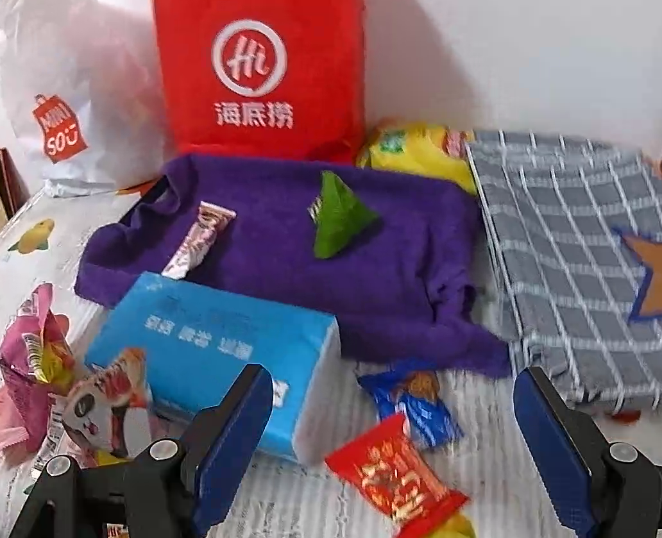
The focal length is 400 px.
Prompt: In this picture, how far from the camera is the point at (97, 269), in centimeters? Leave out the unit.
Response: 30.8

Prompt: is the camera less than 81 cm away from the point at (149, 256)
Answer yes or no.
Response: yes

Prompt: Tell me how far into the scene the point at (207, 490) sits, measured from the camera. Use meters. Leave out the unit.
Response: 0.068

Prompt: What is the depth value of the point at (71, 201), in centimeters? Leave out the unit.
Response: 46.3

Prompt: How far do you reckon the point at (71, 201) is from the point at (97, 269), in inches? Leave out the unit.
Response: 9.5

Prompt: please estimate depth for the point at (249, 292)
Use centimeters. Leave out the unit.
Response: 32.7

